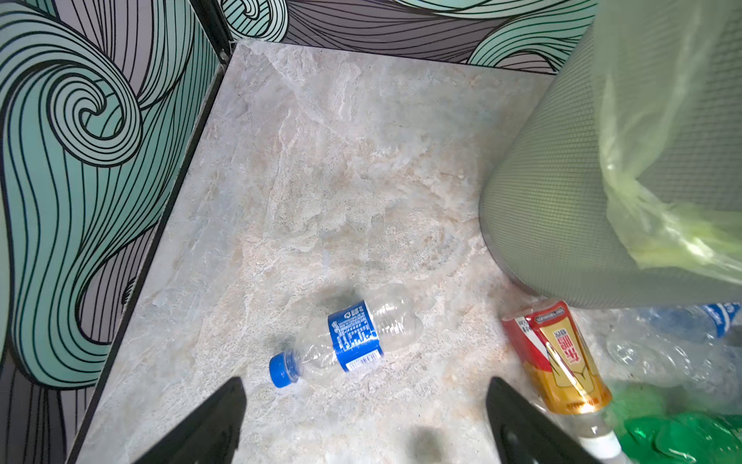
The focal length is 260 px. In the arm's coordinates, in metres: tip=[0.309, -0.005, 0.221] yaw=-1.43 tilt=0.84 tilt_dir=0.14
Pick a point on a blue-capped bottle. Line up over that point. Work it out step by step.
Blue-capped bottle: pixel (344, 340)
Where the gripper would land: (362, 364)
Offset right in the image ≈ -0.017 m
Offset up in the image ≈ 0.020 m
Image right, in the arm's axes = (cos(yaw), sin(yaw)) = (cos(-1.43), sin(-1.43)) = (0.140, -0.990)
Image up, in the arm's axes = (-sin(yaw), cos(yaw)) = (0.990, 0.140)
Move = offset right × image right + offset up × image up = -0.017 × (0.140, -0.990) + 0.020 × (0.990, 0.140) = (0.017, 0.020) m
Goal = tip + move = (0.309, -0.005) + (0.017, 0.020) = (0.326, 0.015) m
Distance to move = √(0.017² + 0.020²) = 0.026 m
Lined up to begin with (within 0.02 m)? 0.026 ≥ 0.02, so no
